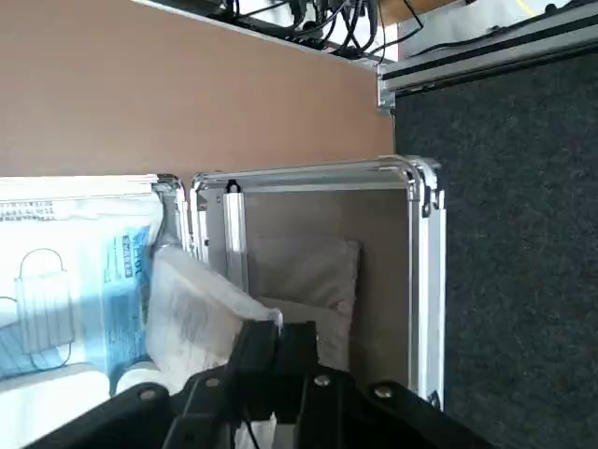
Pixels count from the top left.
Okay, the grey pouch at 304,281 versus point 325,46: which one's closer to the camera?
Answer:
The grey pouch at 304,281, I think.
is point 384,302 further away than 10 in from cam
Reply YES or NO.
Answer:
NO
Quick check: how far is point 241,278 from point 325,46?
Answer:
About 15.0 in.
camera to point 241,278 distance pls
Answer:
Close to 10.5 in.
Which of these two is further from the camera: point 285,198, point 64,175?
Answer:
My answer is point 64,175.
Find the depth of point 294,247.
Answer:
Approximately 9.1 in.
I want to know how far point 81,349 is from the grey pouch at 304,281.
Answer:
About 5.8 in.
